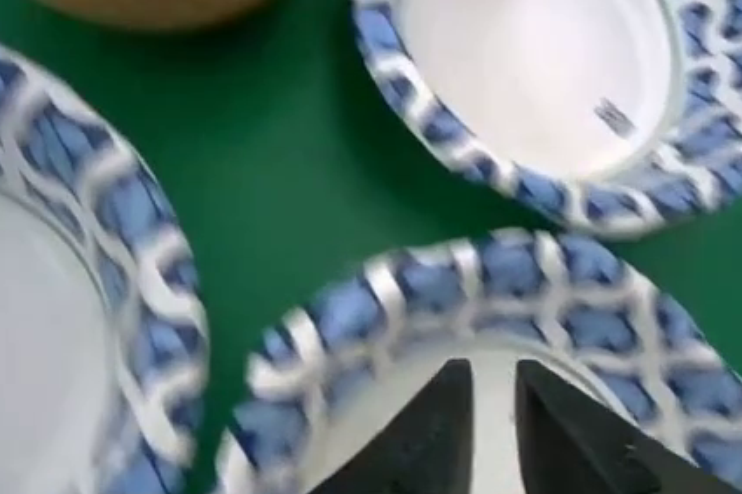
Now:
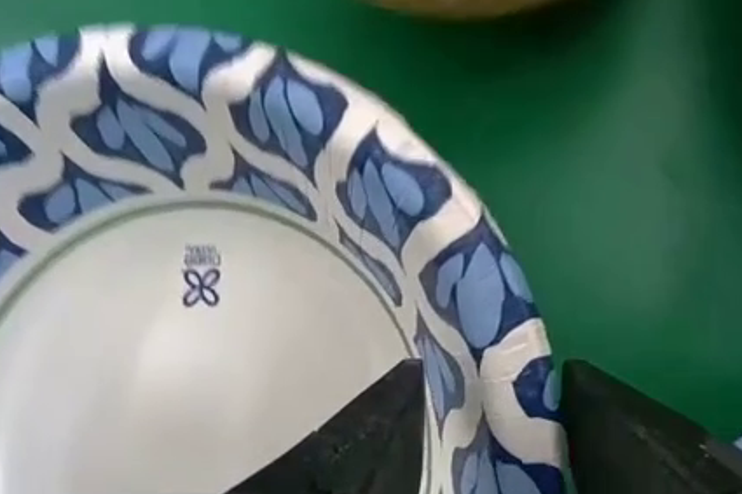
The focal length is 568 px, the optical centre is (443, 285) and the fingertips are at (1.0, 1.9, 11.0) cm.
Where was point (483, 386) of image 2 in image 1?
[141, 281]
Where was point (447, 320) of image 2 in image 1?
[116, 240]
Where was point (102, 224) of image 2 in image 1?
out of view
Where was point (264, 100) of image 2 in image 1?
out of view
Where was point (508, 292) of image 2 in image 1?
[164, 213]
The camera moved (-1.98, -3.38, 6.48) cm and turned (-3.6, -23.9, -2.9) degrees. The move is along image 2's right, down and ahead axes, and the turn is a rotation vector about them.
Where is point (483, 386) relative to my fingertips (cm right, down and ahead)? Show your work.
In image 1: (141, 281)
Lens distortion: small
Without the rotation = (141, 281) rotated by (3.6, 23.9, 2.9) degrees = (403, 239)
Shift in y = 239 - 386 = -147 px
Pixels from centre = 239 - 285 = -46 px
Depth = (focal length * move down - pixels from centre * move ahead) / shift = (568 * (-3.38) - (-46) * 6.48) / (-147) = (-1919.84 - (-298.08)) / (-147) = -1621.76 / (-147) = 11.0 cm
Right of the camera = (x - centre x) * depth / focal length = (483 - 443) * 11.0 / 568 = 0.8 cm
Down from the camera = (y - centre y) * depth / focal length = (386 - 285) * 11.0 / 568 = 2.0 cm
From the fingertips = (right, down, depth) - fingertips = (0.8, 2.0, 11.0) - (1.0, 1.9, 11.0) = (-0.2, 0.1, 0.0) cm
If I closed now, would that point be between the fingertips? yes
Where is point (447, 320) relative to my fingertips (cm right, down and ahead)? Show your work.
In image 1: (116, 240)
Lens distortion: small
Without the rotation = (116, 240) rotated by (3.6, 23.9, 2.9) degrees = (385, 203)
Shift in y = 203 - 320 = -117 px
Pixels from centre = 203 - 285 = -82 px
Depth = (focal length * move down - pixels from centre * move ahead) / shift = (568 * (-3.38) - (-82) * 6.48) / (-117) = (-1919.84 - (-531.36)) / (-117) = -1388.48 / (-117) = 11.9 cm
Right of the camera = (x - centre x) * depth / focal length = (447 - 443) * 11.9 / 568 = 0.1 cm
Down from the camera = (y - centre y) * depth / focal length = (320 - 285) * 11.9 / 568 = 0.7 cm
From the fingertips = (right, down, depth) - fingertips = (0.1, 0.7, 11.9) - (1.0, 1.9, 11.0) = (-0.9, -1.2, 0.9) cm
If I closed now, would that point be between the fingertips? maybe
